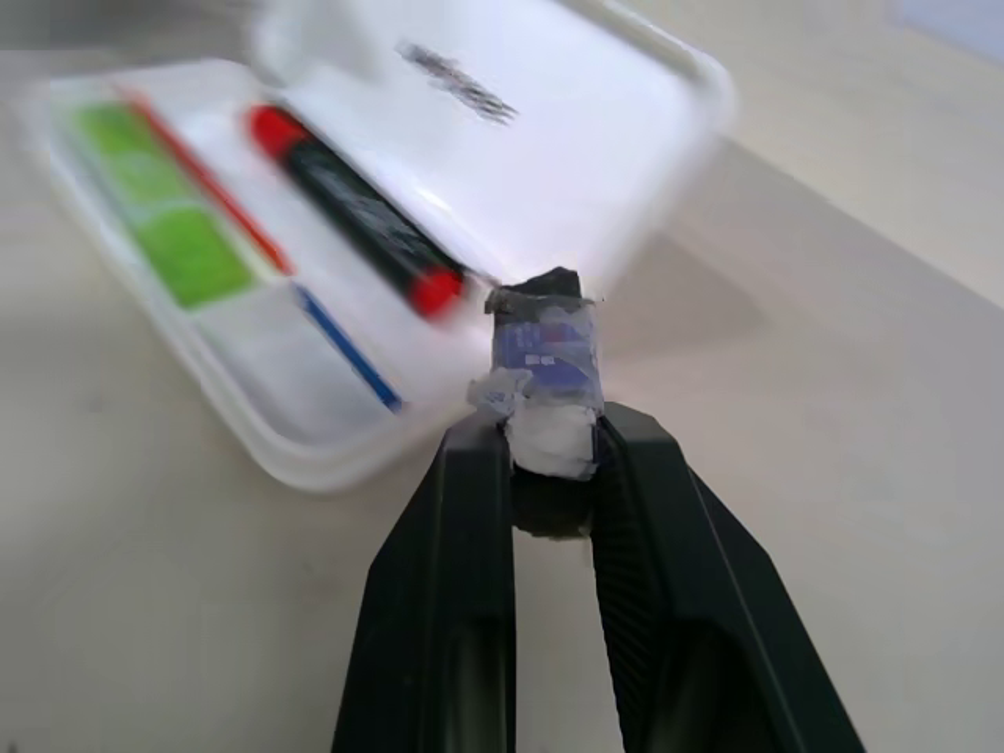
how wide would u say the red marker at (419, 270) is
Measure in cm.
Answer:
1.9
